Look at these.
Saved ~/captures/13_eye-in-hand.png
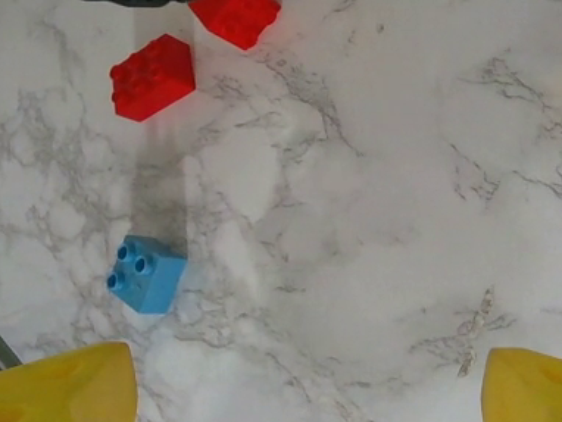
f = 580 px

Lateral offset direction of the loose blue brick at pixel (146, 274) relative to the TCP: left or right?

left

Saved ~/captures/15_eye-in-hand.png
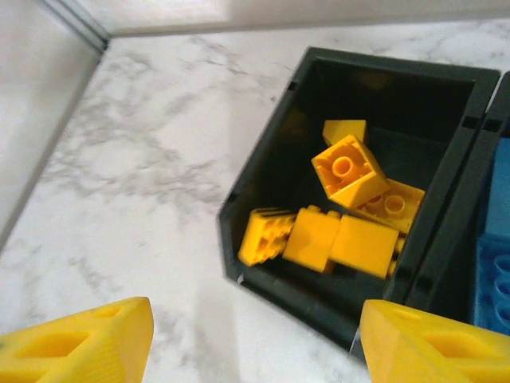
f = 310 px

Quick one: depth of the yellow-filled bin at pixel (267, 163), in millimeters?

219

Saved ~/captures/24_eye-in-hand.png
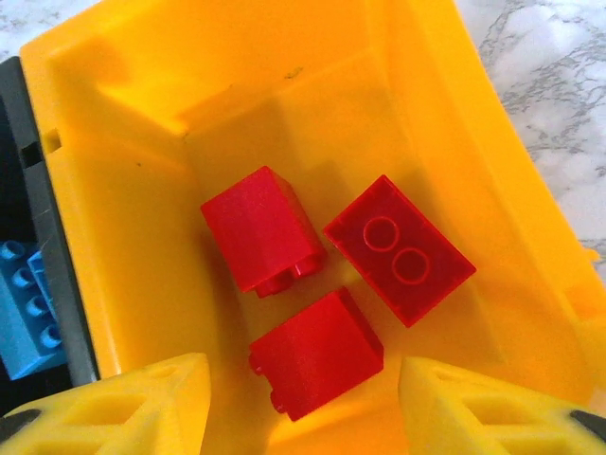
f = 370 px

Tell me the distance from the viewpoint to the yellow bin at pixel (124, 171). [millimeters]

129

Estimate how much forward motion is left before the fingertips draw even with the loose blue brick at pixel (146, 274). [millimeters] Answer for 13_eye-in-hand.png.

171

